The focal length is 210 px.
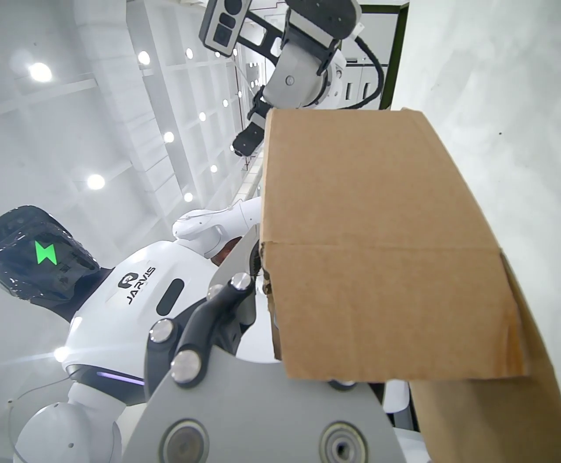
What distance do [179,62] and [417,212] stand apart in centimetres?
540.8

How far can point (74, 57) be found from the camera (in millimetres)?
2817

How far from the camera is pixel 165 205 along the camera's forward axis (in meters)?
4.278

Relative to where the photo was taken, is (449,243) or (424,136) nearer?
(449,243)

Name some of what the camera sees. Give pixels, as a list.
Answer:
- black visor (44, 255)

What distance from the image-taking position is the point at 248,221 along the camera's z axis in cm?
55.1

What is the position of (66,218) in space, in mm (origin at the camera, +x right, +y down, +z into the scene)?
(-3218, -19, 2960)

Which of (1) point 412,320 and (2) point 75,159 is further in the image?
(2) point 75,159

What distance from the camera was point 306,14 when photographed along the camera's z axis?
5.42 inches

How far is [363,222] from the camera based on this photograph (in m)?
0.065

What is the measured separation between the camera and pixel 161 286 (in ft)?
1.148

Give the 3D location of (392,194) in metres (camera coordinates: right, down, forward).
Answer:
(0.039, -0.009, 0.070)

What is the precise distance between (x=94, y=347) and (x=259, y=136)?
0.383 metres

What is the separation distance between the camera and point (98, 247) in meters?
3.353

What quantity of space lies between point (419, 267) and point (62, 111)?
4558 mm

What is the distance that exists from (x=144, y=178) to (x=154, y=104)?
1463 mm

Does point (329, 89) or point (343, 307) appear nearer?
point (343, 307)

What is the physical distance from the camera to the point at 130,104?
136.12 inches
